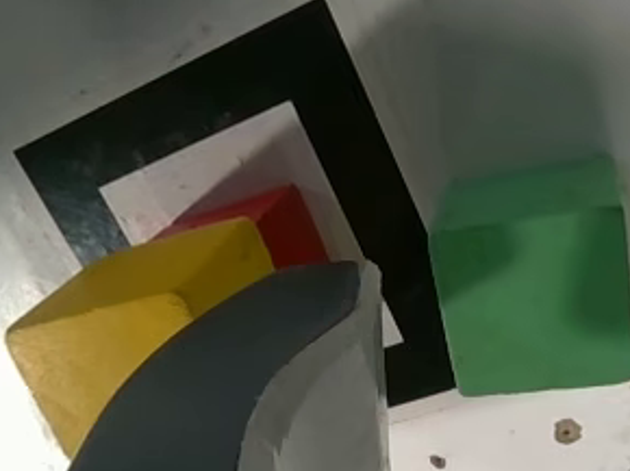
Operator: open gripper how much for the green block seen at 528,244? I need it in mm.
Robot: 39 millimeters
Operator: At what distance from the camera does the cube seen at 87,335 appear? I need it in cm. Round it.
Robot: 15 centimeters
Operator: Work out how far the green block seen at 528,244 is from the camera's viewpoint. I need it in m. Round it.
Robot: 0.17 meters
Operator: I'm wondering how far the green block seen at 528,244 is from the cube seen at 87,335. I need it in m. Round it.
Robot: 0.09 meters
